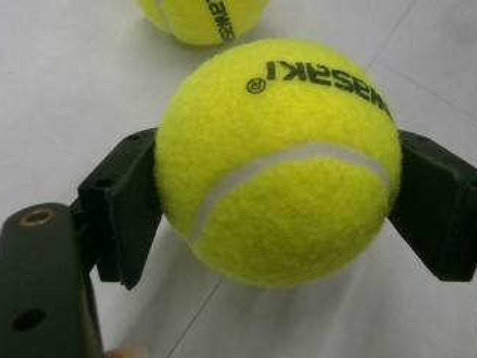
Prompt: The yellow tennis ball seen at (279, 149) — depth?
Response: 68mm.

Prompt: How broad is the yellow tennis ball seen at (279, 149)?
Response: 64mm.

